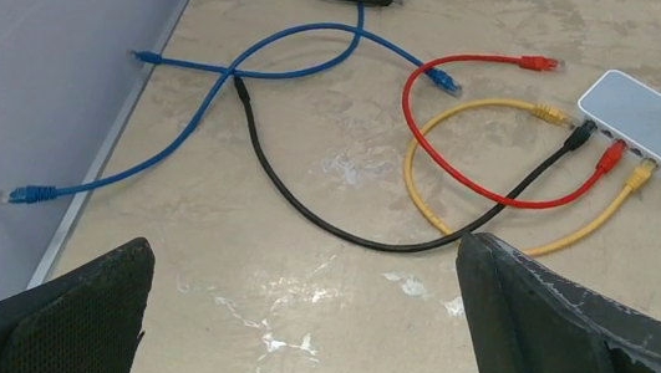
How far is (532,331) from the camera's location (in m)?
0.095

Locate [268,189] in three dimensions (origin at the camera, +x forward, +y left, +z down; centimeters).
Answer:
(47.3, 5.4, 0.2)

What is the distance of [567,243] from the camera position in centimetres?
42.9

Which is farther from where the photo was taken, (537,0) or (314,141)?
(537,0)

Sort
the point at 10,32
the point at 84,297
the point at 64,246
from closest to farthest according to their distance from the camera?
1. the point at 84,297
2. the point at 10,32
3. the point at 64,246

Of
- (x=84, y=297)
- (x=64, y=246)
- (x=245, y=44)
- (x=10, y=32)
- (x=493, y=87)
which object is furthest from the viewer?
(x=245, y=44)

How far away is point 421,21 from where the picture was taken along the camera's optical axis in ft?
1.893

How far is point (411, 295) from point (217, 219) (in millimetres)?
174

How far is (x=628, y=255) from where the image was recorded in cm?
42.5

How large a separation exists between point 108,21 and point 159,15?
0.098 m

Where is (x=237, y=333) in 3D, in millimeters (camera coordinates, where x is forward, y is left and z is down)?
(409, 70, 110)

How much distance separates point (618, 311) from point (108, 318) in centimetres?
9.6

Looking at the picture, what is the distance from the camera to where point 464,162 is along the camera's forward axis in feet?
1.568

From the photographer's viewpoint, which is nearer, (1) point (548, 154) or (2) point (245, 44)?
(1) point (548, 154)

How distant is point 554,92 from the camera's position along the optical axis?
0.515 m

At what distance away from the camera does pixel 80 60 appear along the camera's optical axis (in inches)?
19.80

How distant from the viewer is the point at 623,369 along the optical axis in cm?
6.6

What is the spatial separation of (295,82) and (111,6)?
20.3cm

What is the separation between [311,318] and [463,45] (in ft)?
1.073

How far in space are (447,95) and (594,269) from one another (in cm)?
20.7

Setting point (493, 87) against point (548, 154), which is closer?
point (548, 154)

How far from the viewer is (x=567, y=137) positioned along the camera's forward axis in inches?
19.17

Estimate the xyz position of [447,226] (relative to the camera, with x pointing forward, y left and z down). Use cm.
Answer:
(44.3, -9.7, 3.3)
